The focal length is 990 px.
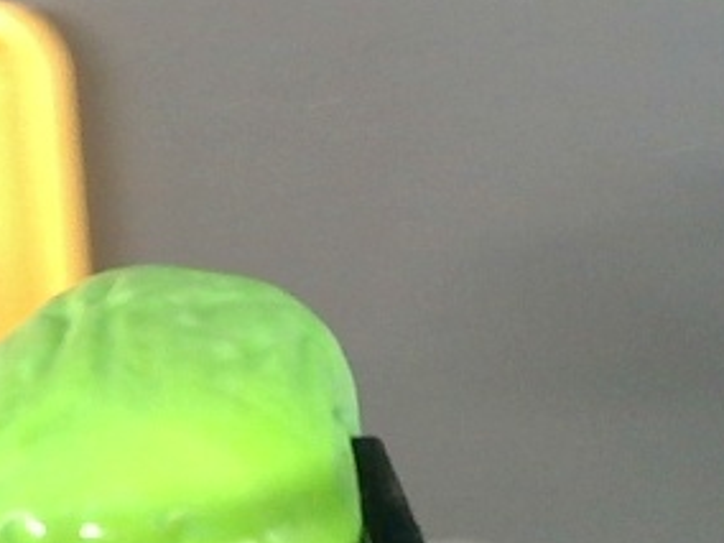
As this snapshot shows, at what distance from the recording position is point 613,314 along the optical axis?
504 millimetres

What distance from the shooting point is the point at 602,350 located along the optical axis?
0.508 metres

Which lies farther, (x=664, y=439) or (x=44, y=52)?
(x=664, y=439)

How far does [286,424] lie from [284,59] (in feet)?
1.102

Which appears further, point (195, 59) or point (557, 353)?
point (557, 353)

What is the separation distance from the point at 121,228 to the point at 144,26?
9.6cm

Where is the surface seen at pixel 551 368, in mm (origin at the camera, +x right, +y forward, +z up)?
(89, 507, -45)

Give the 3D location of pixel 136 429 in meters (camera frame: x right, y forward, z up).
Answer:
(-0.029, 0.126, -0.020)

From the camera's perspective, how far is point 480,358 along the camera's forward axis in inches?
19.70

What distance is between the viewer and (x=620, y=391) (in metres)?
0.515

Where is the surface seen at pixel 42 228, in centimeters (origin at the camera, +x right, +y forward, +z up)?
(-14.6, 43.9, 1.9)

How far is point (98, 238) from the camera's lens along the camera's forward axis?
18.06 inches

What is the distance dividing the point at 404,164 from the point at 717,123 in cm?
14.6

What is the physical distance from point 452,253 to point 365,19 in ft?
0.389

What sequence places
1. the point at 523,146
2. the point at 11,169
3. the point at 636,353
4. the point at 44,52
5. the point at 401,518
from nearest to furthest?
the point at 401,518 → the point at 44,52 → the point at 11,169 → the point at 523,146 → the point at 636,353

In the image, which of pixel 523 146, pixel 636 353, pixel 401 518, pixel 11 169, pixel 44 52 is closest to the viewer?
pixel 401 518

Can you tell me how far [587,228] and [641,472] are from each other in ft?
0.420

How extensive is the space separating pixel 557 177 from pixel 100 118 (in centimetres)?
21.5

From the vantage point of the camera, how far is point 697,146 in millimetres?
487

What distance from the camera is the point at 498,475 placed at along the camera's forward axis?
0.518 m

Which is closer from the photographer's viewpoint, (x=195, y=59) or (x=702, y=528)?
(x=195, y=59)

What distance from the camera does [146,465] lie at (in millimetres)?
122

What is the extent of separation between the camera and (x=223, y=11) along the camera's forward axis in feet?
1.438
